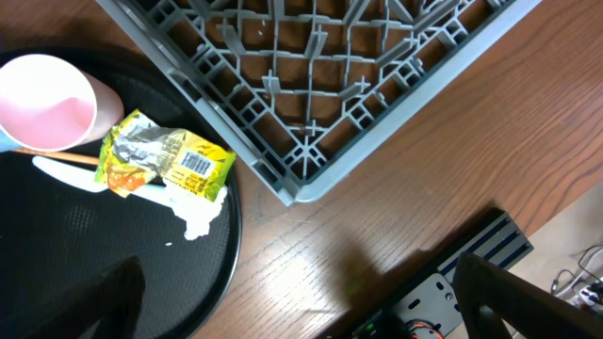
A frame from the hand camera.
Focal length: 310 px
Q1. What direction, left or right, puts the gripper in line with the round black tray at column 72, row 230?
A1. left

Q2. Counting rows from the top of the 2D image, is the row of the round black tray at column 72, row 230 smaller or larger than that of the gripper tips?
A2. smaller

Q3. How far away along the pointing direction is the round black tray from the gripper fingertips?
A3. 20.5 centimeters

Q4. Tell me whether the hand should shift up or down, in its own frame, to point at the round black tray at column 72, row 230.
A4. down

